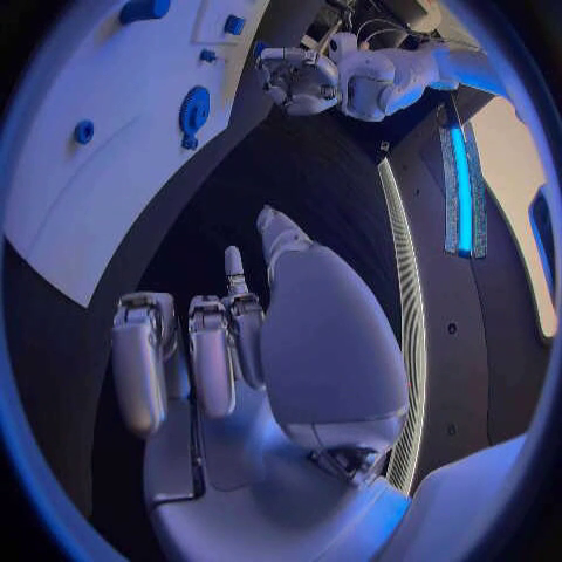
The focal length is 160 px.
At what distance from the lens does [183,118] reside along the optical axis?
0.147 meters

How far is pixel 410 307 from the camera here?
1.038 meters

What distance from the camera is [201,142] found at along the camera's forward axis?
0.784 ft

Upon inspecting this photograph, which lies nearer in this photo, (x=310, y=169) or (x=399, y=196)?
(x=310, y=169)

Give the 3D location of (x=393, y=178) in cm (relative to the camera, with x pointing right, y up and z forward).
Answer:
(156.8, 109.4, 160.1)

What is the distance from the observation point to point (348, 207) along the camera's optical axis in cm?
115.3

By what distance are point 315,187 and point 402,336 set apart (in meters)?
1.172

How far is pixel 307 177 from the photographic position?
1.031 m

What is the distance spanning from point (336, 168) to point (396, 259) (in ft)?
3.036

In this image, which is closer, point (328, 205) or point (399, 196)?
point (328, 205)

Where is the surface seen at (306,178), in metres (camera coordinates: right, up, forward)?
(0.208, 0.579, 1.021)

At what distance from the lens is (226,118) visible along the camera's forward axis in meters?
0.272

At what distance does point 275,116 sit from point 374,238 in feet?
4.086

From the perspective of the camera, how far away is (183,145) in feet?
0.613

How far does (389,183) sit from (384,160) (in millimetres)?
507

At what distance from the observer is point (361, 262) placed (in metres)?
1.023

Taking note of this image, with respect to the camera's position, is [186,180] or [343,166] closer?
[186,180]

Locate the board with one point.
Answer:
(83, 198)
